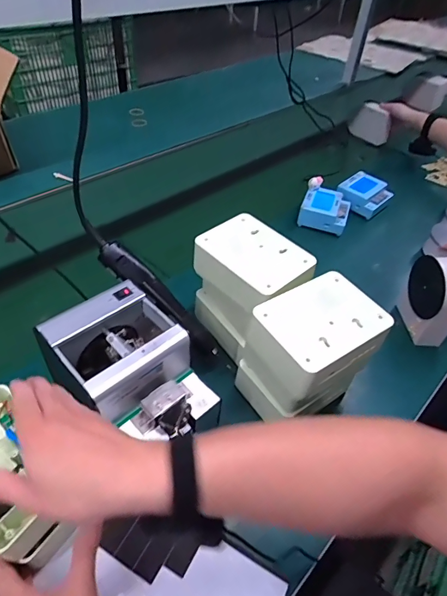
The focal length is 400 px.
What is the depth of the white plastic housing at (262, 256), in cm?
53.4
